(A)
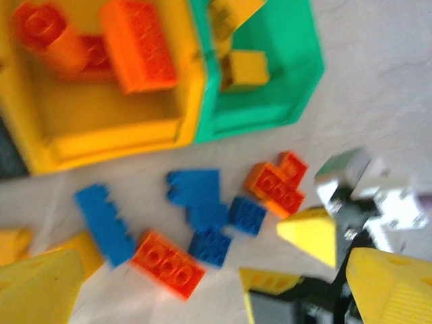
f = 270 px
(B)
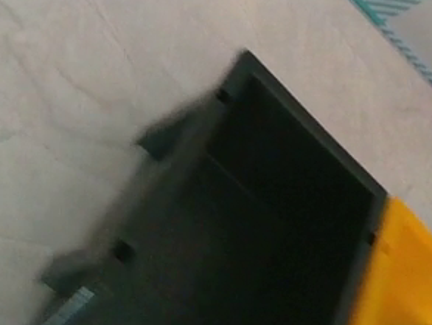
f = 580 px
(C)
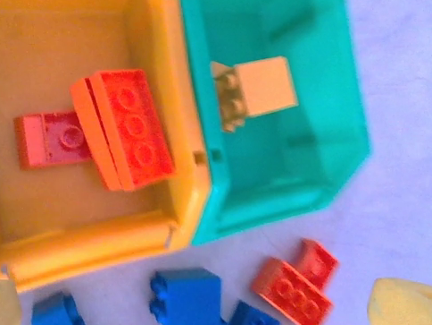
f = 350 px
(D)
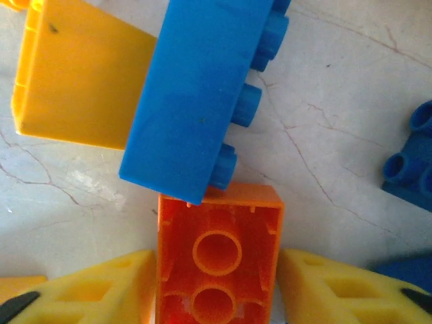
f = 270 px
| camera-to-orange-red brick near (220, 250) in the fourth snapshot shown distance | 8 cm |
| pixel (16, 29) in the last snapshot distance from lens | 8 cm |
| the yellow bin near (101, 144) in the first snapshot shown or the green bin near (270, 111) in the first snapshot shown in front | The yellow bin |
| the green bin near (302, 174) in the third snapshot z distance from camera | 29 cm |
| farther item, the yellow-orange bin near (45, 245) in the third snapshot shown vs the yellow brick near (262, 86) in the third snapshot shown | The yellow brick |
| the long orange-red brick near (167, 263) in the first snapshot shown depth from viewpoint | 23 cm |
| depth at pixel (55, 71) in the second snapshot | 31 cm |
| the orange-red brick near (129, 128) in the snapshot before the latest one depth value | 19 cm |
